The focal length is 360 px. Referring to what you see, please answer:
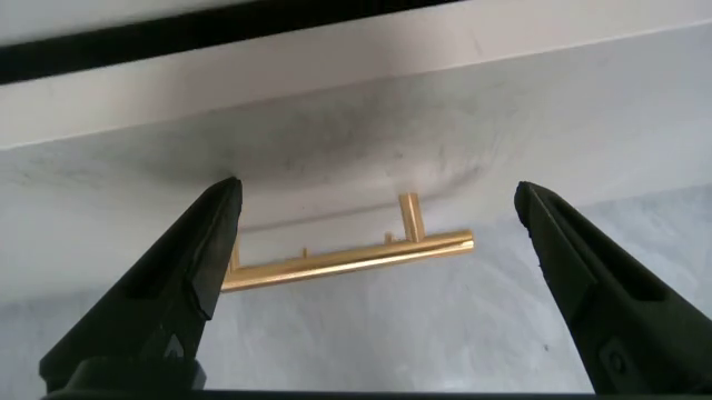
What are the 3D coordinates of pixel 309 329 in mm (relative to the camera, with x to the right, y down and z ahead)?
(-76, 225, 621)

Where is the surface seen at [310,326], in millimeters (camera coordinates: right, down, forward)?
(-74, 219, 622)

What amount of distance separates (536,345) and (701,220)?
0.368 m

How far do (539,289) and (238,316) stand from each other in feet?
1.699

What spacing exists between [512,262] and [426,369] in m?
0.231

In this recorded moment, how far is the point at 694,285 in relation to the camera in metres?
0.595

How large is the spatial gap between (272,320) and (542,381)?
17.87 inches

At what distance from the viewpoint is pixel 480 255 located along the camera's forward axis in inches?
24.72

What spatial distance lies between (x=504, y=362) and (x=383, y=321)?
0.205m

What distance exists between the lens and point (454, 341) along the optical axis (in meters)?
0.597

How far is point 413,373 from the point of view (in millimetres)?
590

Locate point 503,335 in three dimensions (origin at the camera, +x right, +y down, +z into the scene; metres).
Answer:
(0.246, 0.225, 0.594)

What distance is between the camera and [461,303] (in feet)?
2.009

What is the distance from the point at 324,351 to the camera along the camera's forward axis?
61.0 centimetres

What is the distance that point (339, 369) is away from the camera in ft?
1.973

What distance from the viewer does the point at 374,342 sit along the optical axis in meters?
0.607

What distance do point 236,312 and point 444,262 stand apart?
375 mm

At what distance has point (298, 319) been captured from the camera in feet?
2.057
